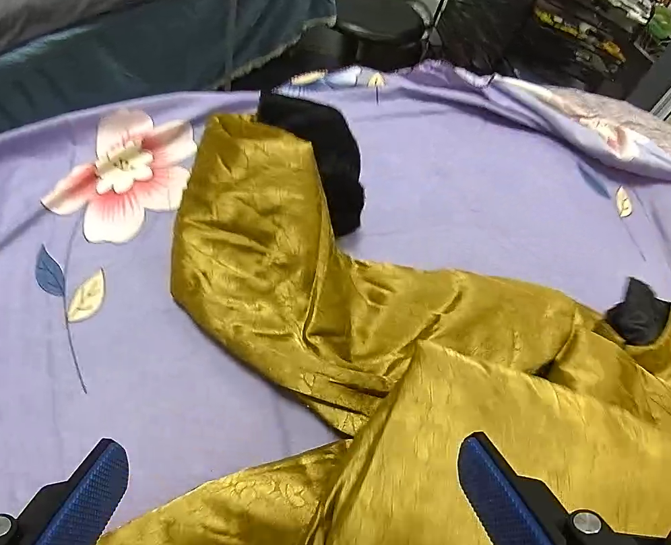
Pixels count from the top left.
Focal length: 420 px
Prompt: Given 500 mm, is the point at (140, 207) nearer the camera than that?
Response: yes

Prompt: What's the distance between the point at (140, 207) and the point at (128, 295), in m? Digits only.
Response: 0.088

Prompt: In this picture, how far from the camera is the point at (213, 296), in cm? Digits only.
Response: 28.9

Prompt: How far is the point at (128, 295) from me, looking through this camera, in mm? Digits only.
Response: 311

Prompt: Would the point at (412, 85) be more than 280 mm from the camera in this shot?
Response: yes

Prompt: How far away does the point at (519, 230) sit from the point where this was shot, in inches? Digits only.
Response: 14.9

